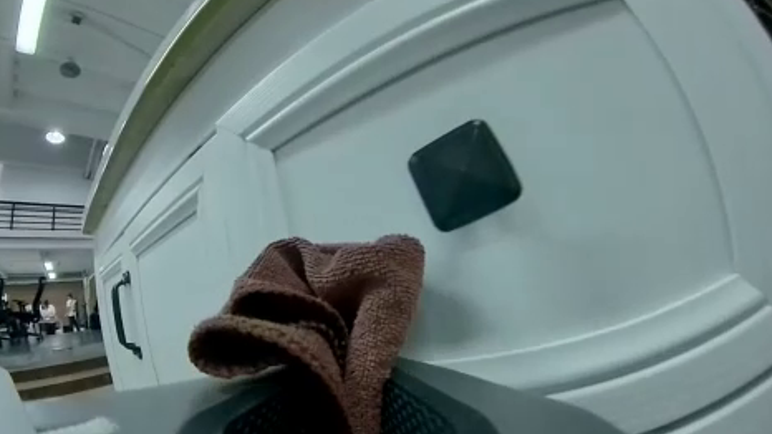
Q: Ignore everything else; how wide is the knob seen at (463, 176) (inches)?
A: 1.2 in.
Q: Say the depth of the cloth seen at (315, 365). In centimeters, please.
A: 7.3 cm.
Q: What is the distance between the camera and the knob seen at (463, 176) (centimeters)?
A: 7.7 cm.
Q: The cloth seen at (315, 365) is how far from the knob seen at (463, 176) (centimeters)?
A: 7.7 cm.
